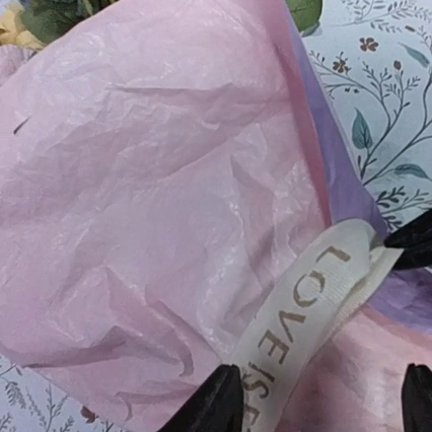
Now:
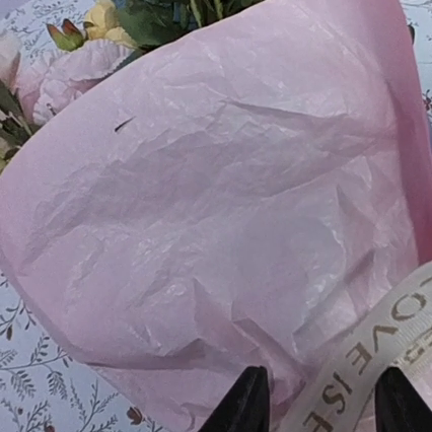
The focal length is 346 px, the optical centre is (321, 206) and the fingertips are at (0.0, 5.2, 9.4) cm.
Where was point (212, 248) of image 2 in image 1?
[119, 235]
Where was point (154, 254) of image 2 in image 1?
[67, 248]
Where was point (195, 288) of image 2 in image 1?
[108, 277]
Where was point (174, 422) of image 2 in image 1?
[114, 412]
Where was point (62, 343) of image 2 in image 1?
[2, 349]
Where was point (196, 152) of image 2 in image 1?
[90, 142]
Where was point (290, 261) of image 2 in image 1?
[191, 238]
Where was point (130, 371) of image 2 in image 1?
[67, 368]
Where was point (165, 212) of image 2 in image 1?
[72, 205]
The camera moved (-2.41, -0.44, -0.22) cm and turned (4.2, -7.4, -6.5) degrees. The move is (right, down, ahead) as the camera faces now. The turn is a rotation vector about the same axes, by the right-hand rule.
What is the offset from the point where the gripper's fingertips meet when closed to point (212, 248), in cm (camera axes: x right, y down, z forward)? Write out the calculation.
Match in image 1: (119, 235)
Lens distortion: too large to triangulate
Estimated depth ≈ 14.2 cm
Right of the camera ≈ -4.7 cm
Down from the camera ≈ 1.8 cm
From the fingertips = (right, down, depth) - fingertips = (-4.7, 1.8, 14.2) - (0.0, 5.2, 9.4) = (-4.7, -3.4, 4.8) cm
Is that point where the fingertips would close? no
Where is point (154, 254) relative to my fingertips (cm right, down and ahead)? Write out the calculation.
Match in image 1: (67, 248)
Lens distortion: too large to triangulate
Estimated depth ≈ 13.5 cm
Right of the camera ≈ -7.1 cm
Down from the camera ≈ 2.0 cm
From the fingertips = (right, down, depth) - fingertips = (-7.1, 2.0, 13.5) - (0.0, 5.2, 9.4) = (-7.1, -3.2, 4.1) cm
Is that point where the fingertips would close? no
